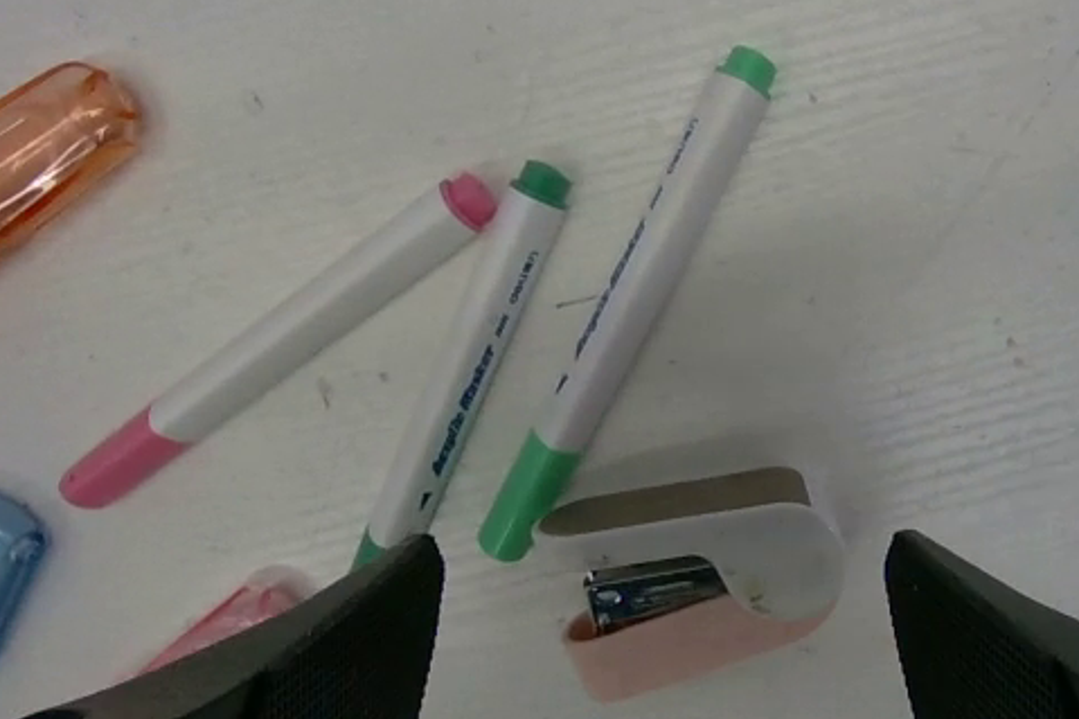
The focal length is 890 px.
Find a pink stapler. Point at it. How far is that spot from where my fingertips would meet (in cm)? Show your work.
Where the fingertips would meet: at (664, 539), depth ≈ 14.9 cm
Pink stapler: at (701, 566), depth ≈ 18.5 cm
Forward = object depth - fingertip depth = 18.5 - 14.9 = 3.6 cm
Right of the fingertips ≈ 0.7 cm
Down from the fingertips ≈ 1.0 cm
Total distance = √(forward² + right² + down²) = √(3.6² + 0.7² + 1.0²) = 3.8 cm
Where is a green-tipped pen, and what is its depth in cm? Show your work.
Pixel: (613, 309)
Edges: (500, 561), (759, 52)
Size in the image = √((759 - 500)² + (561 - 52)²) = 571 px
Physical size ≈ 12.3 cm
Depth = focal length × physical size / size in the image = 890 × 12.3 / 571 = 19.2 cm
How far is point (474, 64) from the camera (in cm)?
18.7
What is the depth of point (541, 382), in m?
0.201
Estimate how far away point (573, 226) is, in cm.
19.4
